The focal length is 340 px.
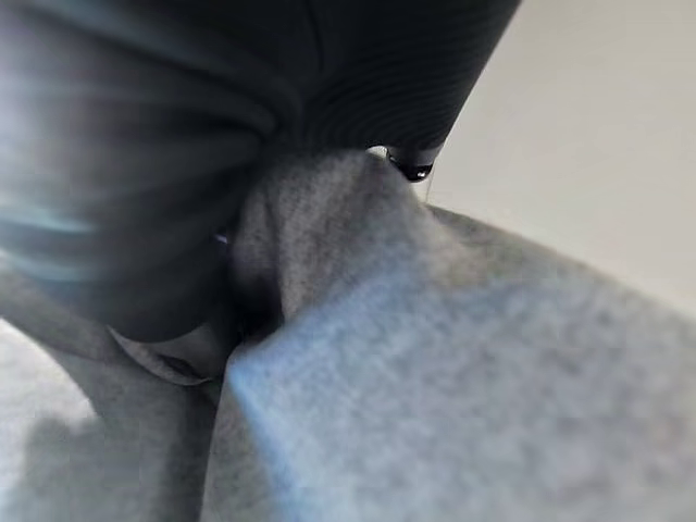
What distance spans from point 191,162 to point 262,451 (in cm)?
6.3

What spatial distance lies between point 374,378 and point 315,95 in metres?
0.057

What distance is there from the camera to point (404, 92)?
7.0 cm

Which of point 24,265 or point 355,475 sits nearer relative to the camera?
point 355,475

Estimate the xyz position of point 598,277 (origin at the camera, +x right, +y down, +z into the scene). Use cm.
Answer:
(4.7, 0.0, 6.1)

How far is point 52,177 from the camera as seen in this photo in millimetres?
71

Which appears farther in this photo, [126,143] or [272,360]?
[272,360]

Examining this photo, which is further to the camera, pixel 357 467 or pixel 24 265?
pixel 24 265

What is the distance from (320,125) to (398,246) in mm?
31

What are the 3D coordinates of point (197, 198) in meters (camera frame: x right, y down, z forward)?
(-0.027, -0.016, 0.069)

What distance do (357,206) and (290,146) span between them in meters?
0.020

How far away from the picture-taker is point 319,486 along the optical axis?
6.7cm

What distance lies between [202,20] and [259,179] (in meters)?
0.039

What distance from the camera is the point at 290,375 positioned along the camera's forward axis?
0.250 ft

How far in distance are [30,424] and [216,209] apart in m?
0.103

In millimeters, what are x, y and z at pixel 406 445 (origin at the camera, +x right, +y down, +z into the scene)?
(14, 31, 63)

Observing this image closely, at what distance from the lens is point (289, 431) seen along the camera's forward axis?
7.3cm

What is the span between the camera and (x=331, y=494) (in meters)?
0.065

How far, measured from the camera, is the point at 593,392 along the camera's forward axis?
5.1 centimetres

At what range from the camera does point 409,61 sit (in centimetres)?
6.2

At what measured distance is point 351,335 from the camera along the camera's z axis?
72 millimetres
